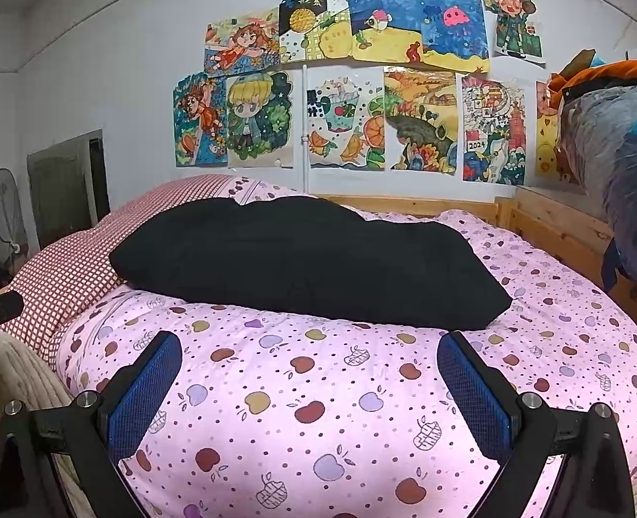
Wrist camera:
Prompt: Report the point-to-point distance between the wooden bed rail seen at (567,229) and the spot at (150,227).
Response: I get 0.908 m.

Prompt: Which is nearer to us in this shot, the wooden bed rail seen at (567,229) or the spot at (152,82)?
Response: The wooden bed rail seen at (567,229) is closest.

Prompt: Please report how much more distance separates the camera from the spot at (125,259) than from the spot at (229,501).
Response: Looks like 0.216 m.

Prompt: Quick one: depth of the spot at (243,435)?
Response: Its depth is about 0.182 m.

